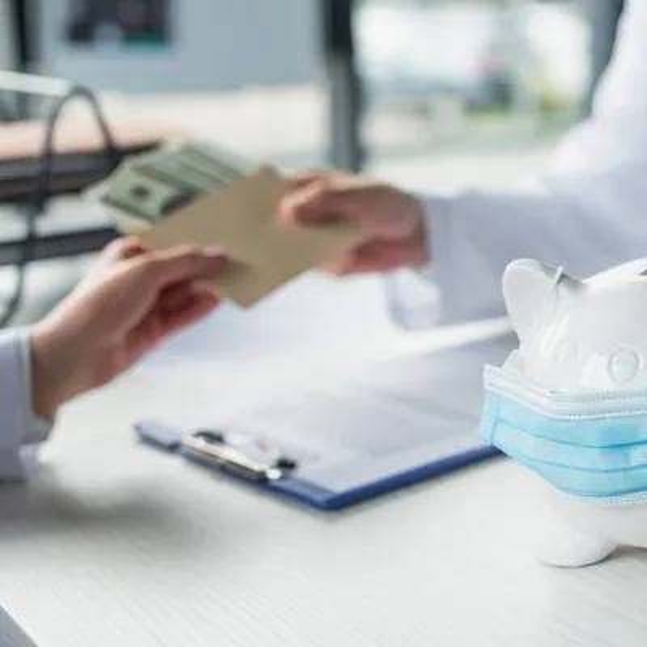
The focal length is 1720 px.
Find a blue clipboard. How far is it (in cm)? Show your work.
Position in the image: (351, 421)
Endpoints: (144, 444), (481, 401)
Size in the image = √((481 − 144)² + (444 − 401)²) = 340 px
Real size ≈ 26.8 cm
Distance = focal length × real size / size in the image = 1720 × 26.8 / 340 = 135.6 cm
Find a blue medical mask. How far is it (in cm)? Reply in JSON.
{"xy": [605, 435], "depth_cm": 105.4}
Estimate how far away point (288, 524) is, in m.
1.213
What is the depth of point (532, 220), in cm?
173.7
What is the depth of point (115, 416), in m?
1.458
